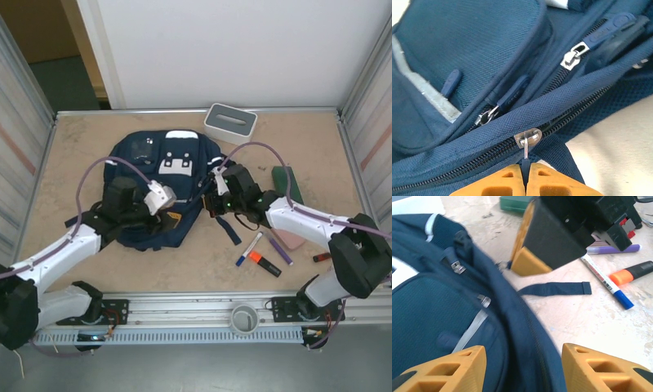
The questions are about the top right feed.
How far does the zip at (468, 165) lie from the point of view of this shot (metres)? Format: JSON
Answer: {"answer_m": 0.105}
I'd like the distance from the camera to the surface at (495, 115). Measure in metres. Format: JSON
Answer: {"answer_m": 0.123}
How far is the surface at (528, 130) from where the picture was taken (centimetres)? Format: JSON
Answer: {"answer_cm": 9.7}
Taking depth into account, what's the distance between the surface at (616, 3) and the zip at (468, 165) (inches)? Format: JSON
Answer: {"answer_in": 5.8}
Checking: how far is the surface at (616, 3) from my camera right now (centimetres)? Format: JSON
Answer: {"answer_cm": 14.1}
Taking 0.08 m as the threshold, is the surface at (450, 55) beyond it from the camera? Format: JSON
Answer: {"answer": true}
